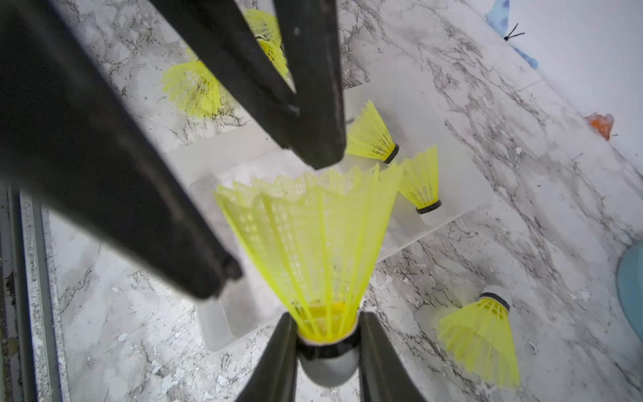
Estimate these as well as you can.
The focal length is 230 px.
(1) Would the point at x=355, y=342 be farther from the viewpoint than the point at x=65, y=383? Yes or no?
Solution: No.
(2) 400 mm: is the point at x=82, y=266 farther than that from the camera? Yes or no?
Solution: No.
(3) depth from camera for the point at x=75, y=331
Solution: 205 mm.
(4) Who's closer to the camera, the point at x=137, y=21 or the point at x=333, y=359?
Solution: The point at x=333, y=359.
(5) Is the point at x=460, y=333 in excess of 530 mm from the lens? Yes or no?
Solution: No.
